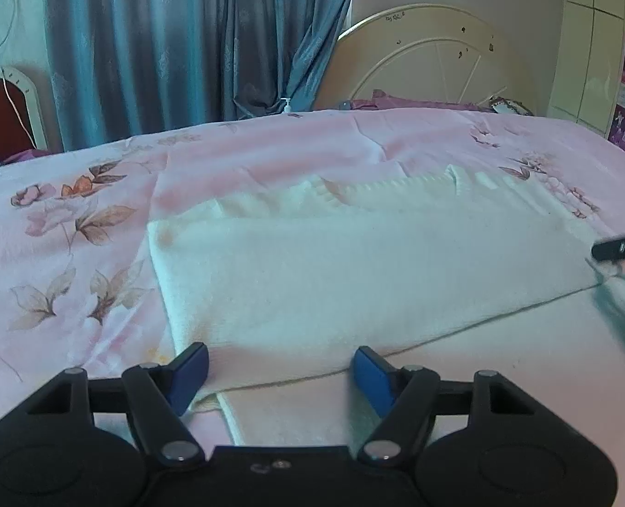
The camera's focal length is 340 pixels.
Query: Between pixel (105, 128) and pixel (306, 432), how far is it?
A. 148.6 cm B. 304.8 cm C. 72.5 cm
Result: A. 148.6 cm
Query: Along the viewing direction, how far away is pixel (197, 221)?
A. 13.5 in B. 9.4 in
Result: B. 9.4 in
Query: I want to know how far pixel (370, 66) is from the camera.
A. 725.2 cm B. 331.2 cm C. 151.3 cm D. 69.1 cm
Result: C. 151.3 cm
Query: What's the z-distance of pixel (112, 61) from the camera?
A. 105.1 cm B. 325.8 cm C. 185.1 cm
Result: A. 105.1 cm
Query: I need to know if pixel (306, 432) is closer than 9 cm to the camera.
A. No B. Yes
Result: A. No
